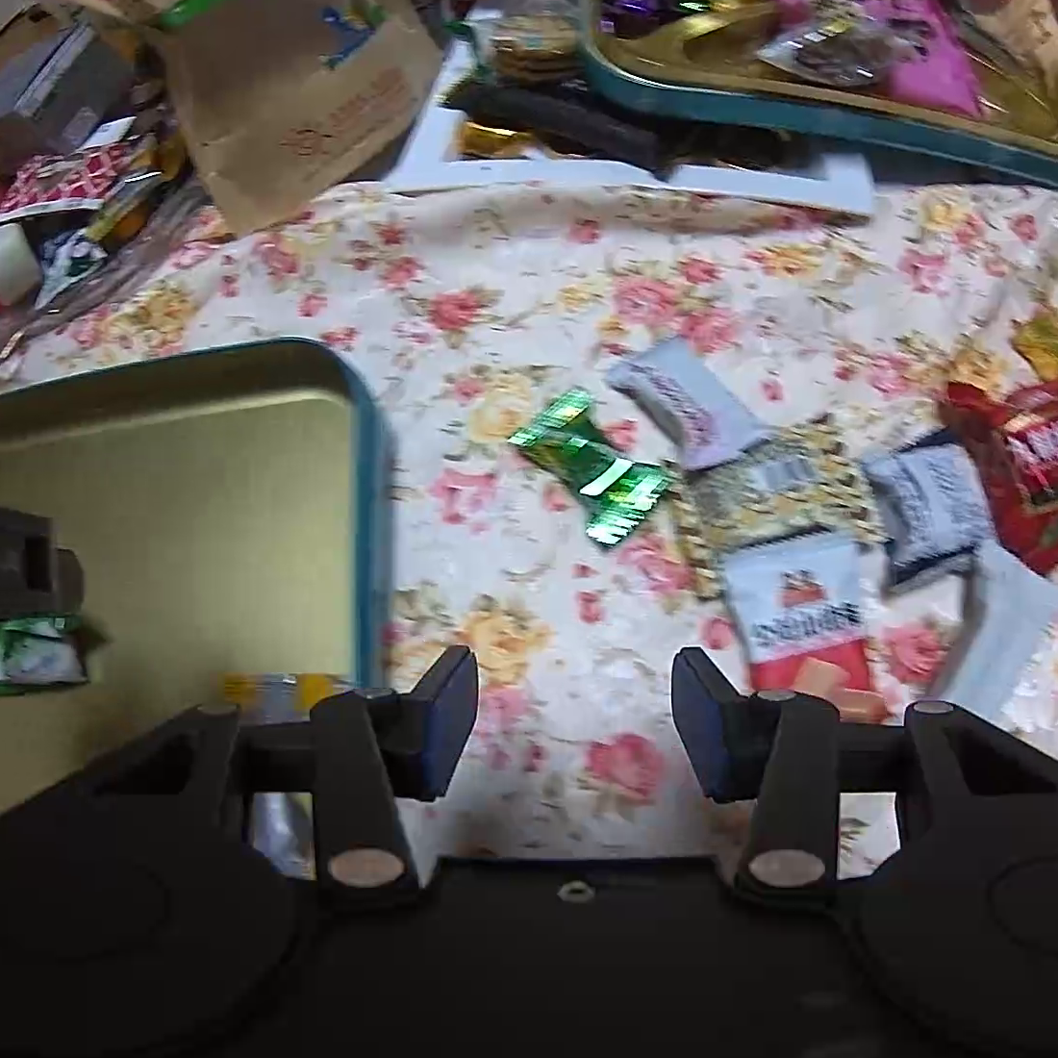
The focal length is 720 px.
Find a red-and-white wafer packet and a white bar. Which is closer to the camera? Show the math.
Red-and-white wafer packet: pixel (805, 627), depth ≈ 21.7 cm
White bar: pixel (685, 411), depth ≈ 24.7 cm
Comparison: 21.7 < 24.7
Closer: red-and-white wafer packet
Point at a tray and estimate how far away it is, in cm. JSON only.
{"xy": [180, 454], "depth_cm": 27.0}
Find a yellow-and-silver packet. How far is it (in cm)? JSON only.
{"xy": [276, 690], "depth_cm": 22.3}
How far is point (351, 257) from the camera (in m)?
0.30
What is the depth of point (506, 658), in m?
0.23
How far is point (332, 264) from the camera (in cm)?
29.8
